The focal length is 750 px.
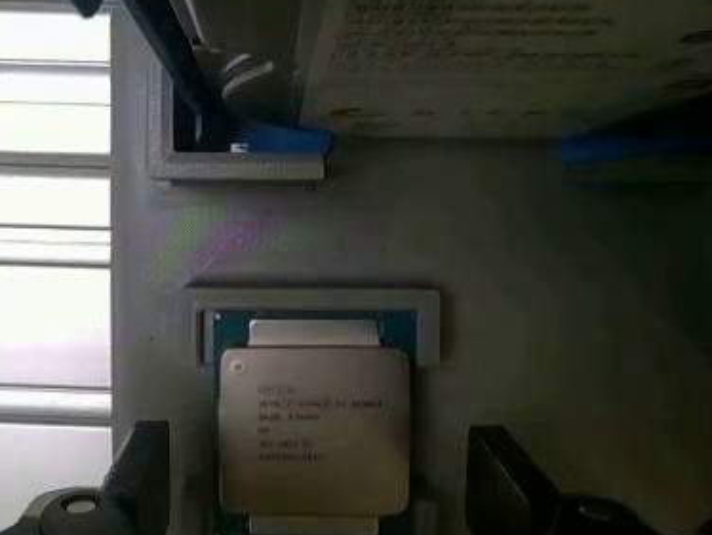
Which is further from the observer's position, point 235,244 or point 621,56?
point 235,244

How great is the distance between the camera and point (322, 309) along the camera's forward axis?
0.549 ft

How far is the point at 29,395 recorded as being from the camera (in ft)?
0.59

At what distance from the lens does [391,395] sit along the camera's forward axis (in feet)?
0.55

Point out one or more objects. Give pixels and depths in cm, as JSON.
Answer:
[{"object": "grey fixture", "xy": [562, 299], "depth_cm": 18.3}, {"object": "cpu", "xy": [315, 431], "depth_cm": 16.6}, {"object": "silver hard drive", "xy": [562, 31], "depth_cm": 8.0}]

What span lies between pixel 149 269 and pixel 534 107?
0.09 metres

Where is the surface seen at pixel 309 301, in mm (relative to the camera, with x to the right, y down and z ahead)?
(-11, 8, 167)

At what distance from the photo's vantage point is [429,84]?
10.7 centimetres

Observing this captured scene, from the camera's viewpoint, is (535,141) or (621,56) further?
(535,141)

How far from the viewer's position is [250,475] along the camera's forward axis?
0.542 ft

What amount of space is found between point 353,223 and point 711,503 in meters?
0.11

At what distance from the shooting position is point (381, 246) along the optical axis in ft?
0.58

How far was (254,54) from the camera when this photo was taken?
86mm

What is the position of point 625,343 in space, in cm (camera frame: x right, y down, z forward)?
(6.2, 1.8, 18.6)

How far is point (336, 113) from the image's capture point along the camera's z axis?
0.437ft

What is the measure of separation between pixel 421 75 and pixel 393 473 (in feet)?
0.32

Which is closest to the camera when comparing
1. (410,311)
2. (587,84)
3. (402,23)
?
(402,23)

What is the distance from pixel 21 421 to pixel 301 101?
4.52 inches
